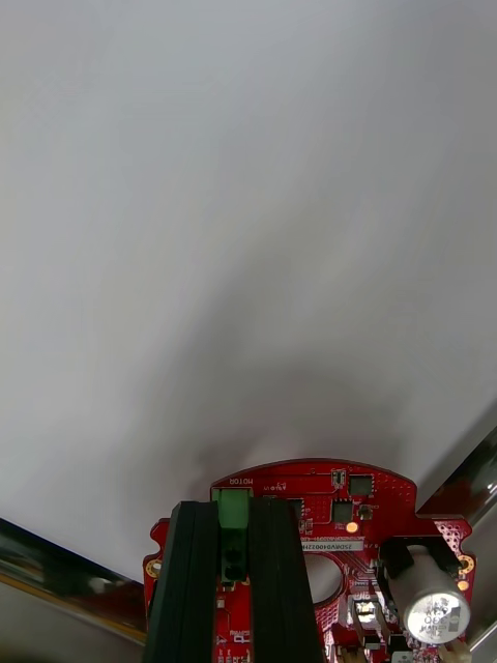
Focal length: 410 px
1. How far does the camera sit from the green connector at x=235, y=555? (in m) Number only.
0.096
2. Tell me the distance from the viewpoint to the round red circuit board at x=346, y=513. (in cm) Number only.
11.1
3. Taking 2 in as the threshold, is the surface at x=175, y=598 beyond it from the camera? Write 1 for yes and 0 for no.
1
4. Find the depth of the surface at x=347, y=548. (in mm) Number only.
113
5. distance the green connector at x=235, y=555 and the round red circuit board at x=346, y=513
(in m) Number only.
0.034
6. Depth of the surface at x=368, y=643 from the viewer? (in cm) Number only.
11.1
